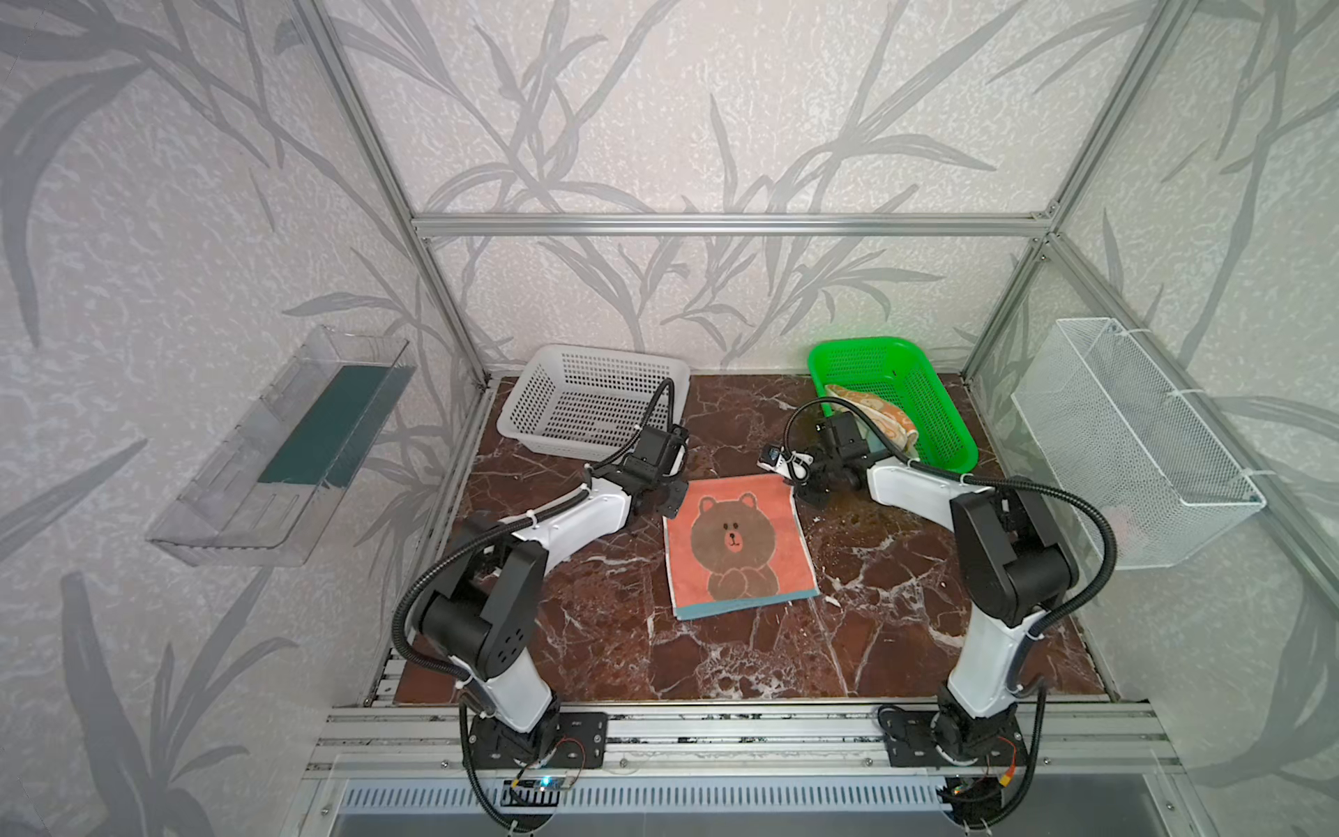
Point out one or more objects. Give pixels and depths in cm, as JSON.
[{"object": "aluminium frame rail", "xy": [423, 224], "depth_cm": 95.9}]
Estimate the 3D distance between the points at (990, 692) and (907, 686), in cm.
21.6
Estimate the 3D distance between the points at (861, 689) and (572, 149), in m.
1.008
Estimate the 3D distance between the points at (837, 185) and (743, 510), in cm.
62.6
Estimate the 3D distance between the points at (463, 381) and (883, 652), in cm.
105.8
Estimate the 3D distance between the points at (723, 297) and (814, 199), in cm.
27.6
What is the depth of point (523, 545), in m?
0.482
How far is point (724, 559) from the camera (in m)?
0.931
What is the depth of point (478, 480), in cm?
105.4
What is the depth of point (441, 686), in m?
0.807
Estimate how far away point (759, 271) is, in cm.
107.6
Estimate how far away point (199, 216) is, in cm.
58.2
